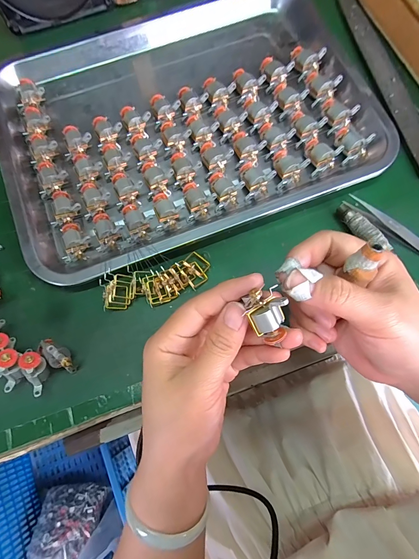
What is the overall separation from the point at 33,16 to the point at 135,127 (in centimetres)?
18.8

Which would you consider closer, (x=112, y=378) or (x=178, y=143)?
(x=112, y=378)

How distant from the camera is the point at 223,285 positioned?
6.89 inches

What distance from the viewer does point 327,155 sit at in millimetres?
290

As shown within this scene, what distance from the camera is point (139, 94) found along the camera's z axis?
340mm

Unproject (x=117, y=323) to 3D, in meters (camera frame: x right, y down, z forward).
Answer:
(-0.079, 0.039, 0.260)

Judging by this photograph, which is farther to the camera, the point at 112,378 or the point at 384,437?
the point at 384,437

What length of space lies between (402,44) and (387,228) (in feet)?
0.698

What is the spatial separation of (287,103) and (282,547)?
43.9 cm

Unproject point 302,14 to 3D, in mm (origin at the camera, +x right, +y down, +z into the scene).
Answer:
(103, -287, 359)

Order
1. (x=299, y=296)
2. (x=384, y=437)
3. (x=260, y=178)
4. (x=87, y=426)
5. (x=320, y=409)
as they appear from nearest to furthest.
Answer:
(x=299, y=296) → (x=87, y=426) → (x=260, y=178) → (x=384, y=437) → (x=320, y=409)

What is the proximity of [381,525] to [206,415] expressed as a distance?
0.144 meters

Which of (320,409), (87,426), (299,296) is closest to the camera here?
(299,296)

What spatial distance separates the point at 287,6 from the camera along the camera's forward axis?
362mm

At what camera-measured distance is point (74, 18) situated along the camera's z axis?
376 millimetres

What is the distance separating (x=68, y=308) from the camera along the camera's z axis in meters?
0.265

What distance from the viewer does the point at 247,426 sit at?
444 mm

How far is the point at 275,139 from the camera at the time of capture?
298mm

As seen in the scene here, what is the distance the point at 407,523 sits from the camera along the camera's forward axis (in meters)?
0.184

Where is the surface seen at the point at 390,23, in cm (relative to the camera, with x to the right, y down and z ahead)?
(19.1, -26.7, 34.3)

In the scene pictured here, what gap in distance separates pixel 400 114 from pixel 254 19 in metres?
0.199

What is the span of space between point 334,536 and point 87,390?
0.205 metres

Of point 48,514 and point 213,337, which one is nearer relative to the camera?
point 213,337
